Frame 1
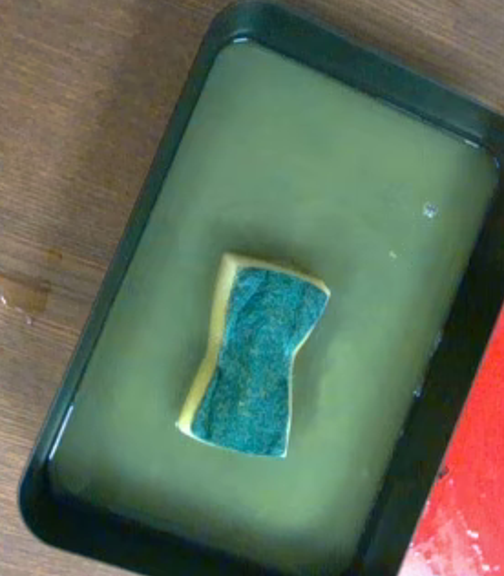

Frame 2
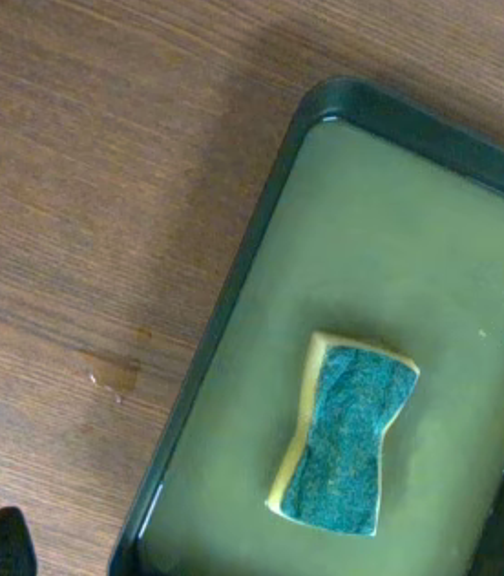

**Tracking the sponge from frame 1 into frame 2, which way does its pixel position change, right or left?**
right

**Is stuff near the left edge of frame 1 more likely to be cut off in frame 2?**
no

